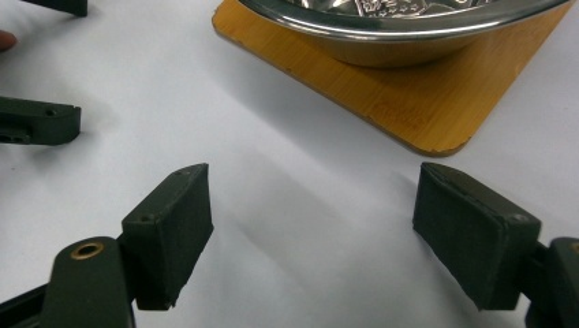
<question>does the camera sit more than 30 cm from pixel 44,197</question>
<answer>No.</answer>
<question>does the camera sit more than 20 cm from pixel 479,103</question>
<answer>No.</answer>
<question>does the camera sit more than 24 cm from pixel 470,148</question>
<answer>No.</answer>
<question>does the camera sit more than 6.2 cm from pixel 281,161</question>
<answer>Yes.</answer>
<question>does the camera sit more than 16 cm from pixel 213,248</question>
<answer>No.</answer>
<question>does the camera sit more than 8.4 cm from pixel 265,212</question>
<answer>Yes.</answer>
